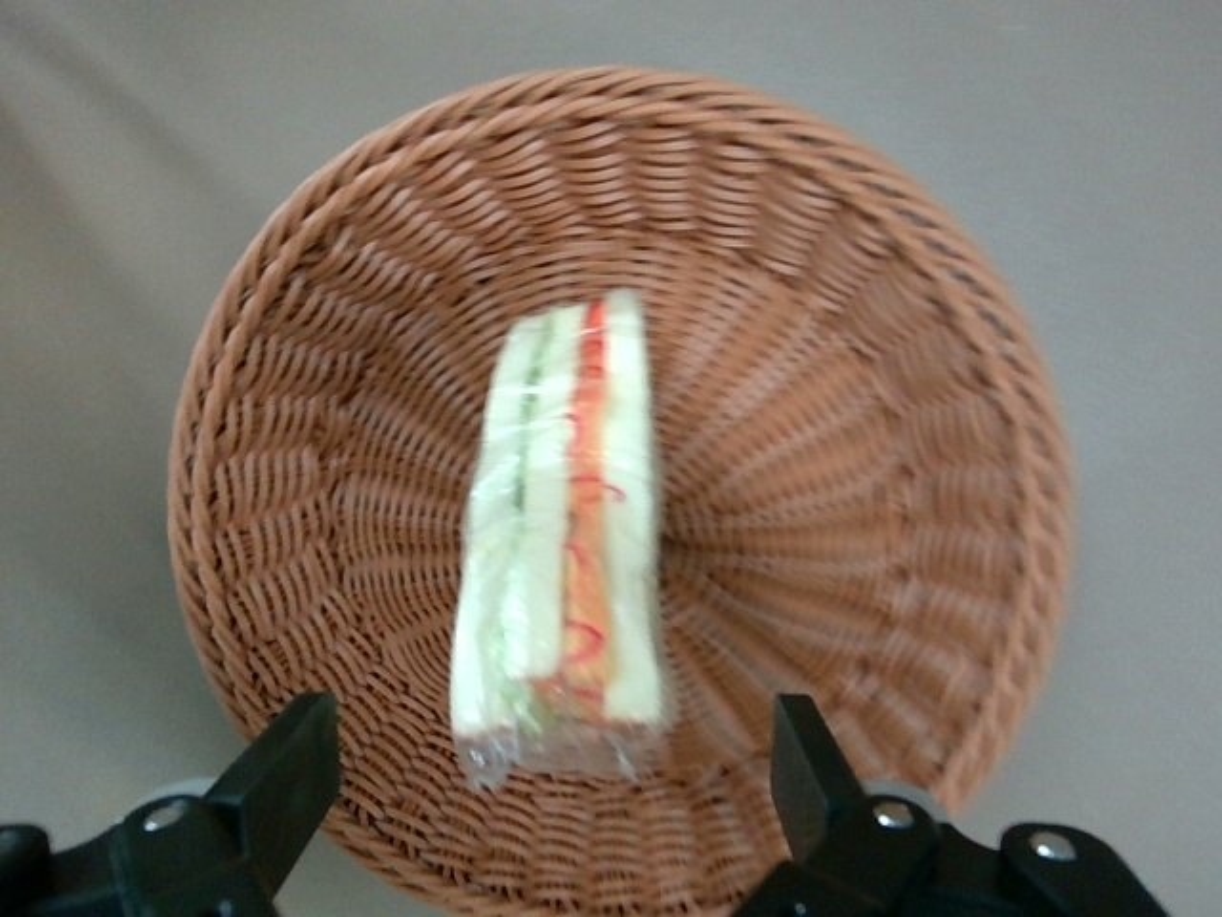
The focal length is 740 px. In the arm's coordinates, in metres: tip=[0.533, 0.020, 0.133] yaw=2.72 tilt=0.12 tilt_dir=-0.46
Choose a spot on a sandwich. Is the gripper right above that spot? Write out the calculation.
Sandwich: at (564, 545)
Spot straight below the gripper: (564, 698)
Offset right in the image: about -0.004 m
Offset up in the image: about 0.029 m
Image right, in the arm's axes = (cos(yaw), sin(yaw)) = (cos(2.72), sin(2.72)) = (-0.912, 0.409)
Image up, in the arm's axes = (-sin(yaw), cos(yaw)) = (-0.409, -0.912)
Move = offset right * image right + offset up * image up = -0.004 * (-0.912, 0.409) + 0.029 * (-0.409, -0.912) = (-0.008, -0.028) m
New position = tip + move = (0.533, 0.020) + (-0.008, -0.028) = (0.525, -0.008) m
Distance to move = sqrt((-0.008)^2 + (-0.028)^2) = 0.029 m
Lined up (within 0.02 m)? 0.029 >= 0.02, so no
